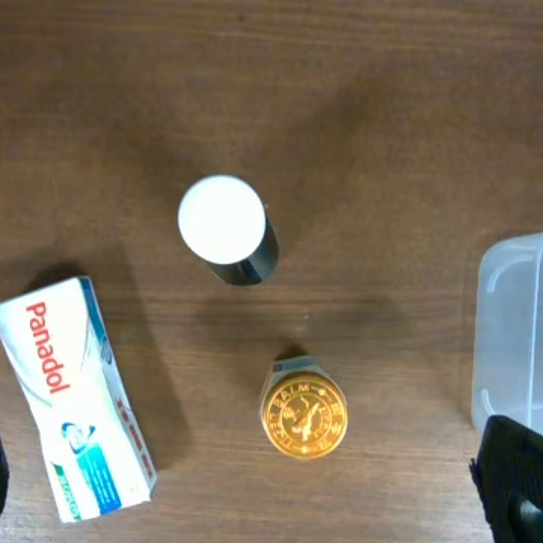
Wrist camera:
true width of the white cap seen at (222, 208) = 3.0 cm
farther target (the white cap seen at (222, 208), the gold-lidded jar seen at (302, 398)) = the gold-lidded jar
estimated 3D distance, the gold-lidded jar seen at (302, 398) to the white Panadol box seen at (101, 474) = 11.2 cm
